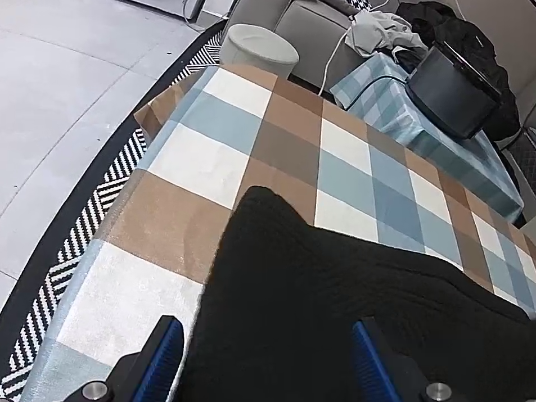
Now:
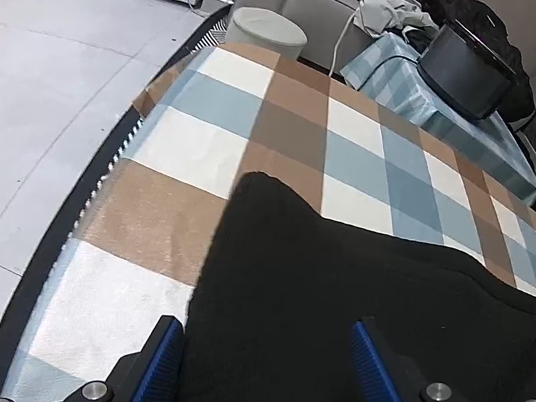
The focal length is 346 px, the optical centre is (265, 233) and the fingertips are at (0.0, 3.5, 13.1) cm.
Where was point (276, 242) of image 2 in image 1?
[276, 245]
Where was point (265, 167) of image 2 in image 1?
[265, 182]
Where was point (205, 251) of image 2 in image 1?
[213, 253]
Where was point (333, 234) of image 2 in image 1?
[327, 243]
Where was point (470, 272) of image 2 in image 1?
[453, 281]
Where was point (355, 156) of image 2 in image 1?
[345, 173]
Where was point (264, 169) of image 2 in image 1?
[264, 183]
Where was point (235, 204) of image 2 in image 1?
[239, 214]
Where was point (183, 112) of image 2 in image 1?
[191, 129]
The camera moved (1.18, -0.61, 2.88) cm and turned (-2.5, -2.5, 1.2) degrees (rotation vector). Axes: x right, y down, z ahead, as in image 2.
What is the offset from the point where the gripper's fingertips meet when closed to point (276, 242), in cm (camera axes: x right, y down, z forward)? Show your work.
Match in image 1: (276, 245)
Lens distortion: small
Without the rotation = (276, 245) rotated by (2.5, 2.5, -1.2) degrees = (291, 230)
Shift in x = 291 - 276 = 15 px
Pixels from centre = 291 - 265 = 26 px
Depth = (focal length * move right - pixels from centre * move ahead) / shift = (346 * 1.18 - 26 * 2.88) / 15 = (408.28 - 74.88) / 15 = 333.4 / 15 = 22.2 cm
Right of the camera = (x - centre x) * depth / focal length = (276 - 265) * 22.2 / 346 = 0.7 cm
Down from the camera = (y - centre y) * depth / focal length = (242 - 233) * 22.2 / 346 = 0.6 cm
From the fingertips = (right, down, depth) - fingertips = (0.7, 0.6, 22.2) - (0.0, 3.5, 13.1) = (0.7, -2.9, 9.1) cm
Between the fingers? no
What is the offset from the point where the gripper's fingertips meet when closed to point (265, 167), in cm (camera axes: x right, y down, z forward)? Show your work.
Match in image 1: (265, 182)
Lens distortion: small
Without the rotation = (265, 182) rotated by (2.5, 2.5, -1.2) degrees = (279, 166)
Shift in x = 279 - 265 = 14 px
Pixels from centre = 279 - 265 = 14 px
Depth = (focal length * move right - pixels from centre * move ahead) / shift = (346 * 1.18 - 14 * 2.88) / 14 = (408.28 - 40.32) / 14 = 367.96 / 14 = 26.3 cm
Right of the camera = (x - centre x) * depth / focal length = (265 - 265) * 26.3 / 346 = 0.0 cm
Down from the camera = (y - centre y) * depth / focal length = (167 - 233) * 26.3 / 346 = -5.0 cm
From the fingertips = (right, down, depth) - fingertips = (0.0, -5.0, 26.3) - (0.0, 3.5, 13.1) = (0.0, -8.5, 13.2) cm
Between the fingers? no
